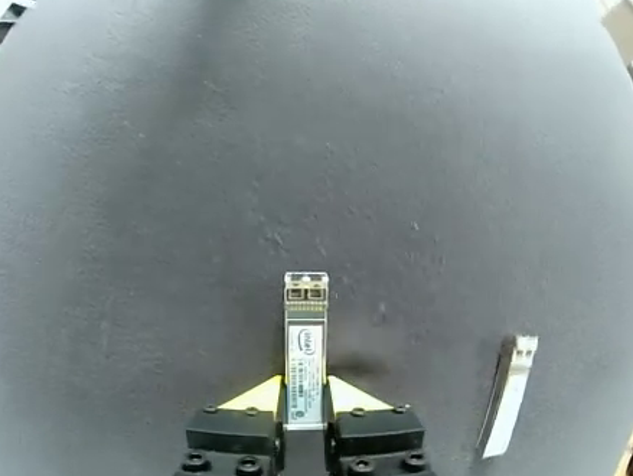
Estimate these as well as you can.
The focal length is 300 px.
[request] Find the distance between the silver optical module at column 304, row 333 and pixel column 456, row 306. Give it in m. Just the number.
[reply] 0.063
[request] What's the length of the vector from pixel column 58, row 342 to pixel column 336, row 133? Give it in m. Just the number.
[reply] 0.156
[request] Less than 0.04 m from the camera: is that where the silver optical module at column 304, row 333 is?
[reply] no
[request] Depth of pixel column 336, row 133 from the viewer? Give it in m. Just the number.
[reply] 0.119
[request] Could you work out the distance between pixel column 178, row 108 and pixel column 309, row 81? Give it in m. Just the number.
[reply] 0.059
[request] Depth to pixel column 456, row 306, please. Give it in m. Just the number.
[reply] 0.111
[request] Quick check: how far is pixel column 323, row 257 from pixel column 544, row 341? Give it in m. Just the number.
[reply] 0.117
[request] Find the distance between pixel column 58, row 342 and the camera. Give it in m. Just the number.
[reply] 0.095
